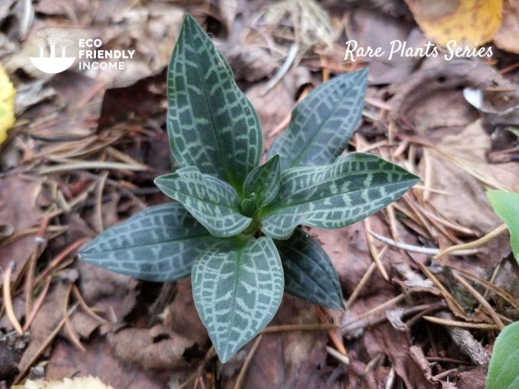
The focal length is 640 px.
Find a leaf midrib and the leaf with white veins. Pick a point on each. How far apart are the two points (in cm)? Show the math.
Leaf midrib: at (211, 114), depth: about 15.8 cm
Leaf with white veins: at (209, 111), depth: about 15.7 cm
Offset in the image plane: about 0.1 cm
Depth offset = 15.8 - 15.7 = 0.1 cm
Distance = sqrt(offset in the image plane^2 + depth offset^2) = sqrt(0.1^2 + 0.1^2) = 0.1 cm
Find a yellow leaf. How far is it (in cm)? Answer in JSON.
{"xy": [65, 383], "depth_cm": 15.7}
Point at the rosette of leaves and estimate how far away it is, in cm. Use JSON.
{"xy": [248, 196], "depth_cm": 16.4}
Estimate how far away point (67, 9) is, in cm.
22.0
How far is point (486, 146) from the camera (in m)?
0.188
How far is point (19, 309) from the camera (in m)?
0.170
